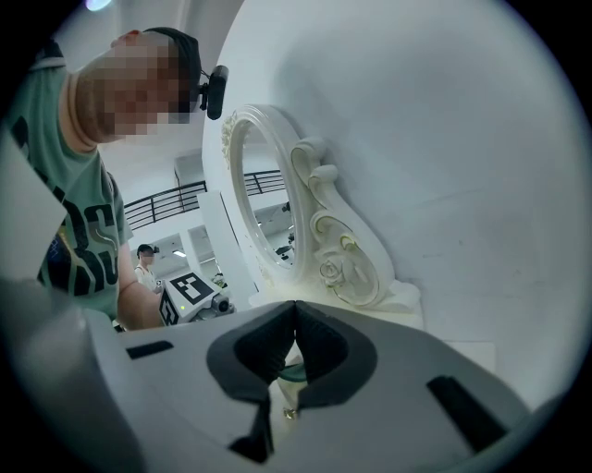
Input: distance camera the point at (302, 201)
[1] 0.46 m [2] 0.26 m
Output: [2] 0.26 m
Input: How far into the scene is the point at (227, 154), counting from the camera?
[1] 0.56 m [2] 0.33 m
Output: [1] 0.56 m
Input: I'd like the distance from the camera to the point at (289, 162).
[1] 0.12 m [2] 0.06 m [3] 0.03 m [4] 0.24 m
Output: [4] 0.24 m
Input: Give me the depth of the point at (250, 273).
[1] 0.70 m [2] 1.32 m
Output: [2] 1.32 m
